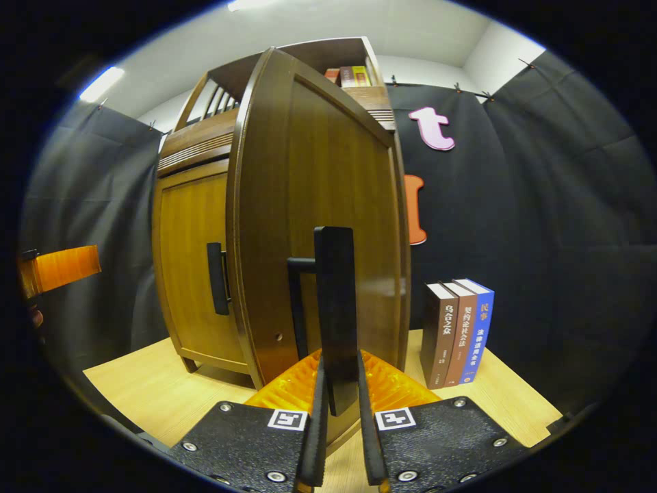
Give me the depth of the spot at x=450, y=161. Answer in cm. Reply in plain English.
The distance from the camera to the spot at x=450, y=161 is 77.5cm.
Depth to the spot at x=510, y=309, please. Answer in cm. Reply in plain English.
From where the picture was taken, the spot at x=510, y=309 is about 71.0cm away.
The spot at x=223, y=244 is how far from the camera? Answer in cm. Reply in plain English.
Relative to the camera, the spot at x=223, y=244 sits at a depth of 38.4cm.
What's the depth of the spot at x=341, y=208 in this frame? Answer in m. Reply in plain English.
The spot at x=341, y=208 appears at a camera distance of 0.217m.
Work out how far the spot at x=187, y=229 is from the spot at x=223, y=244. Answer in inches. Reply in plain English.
The spot at x=187, y=229 and the spot at x=223, y=244 are 4.4in apart.
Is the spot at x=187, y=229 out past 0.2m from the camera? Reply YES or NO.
YES
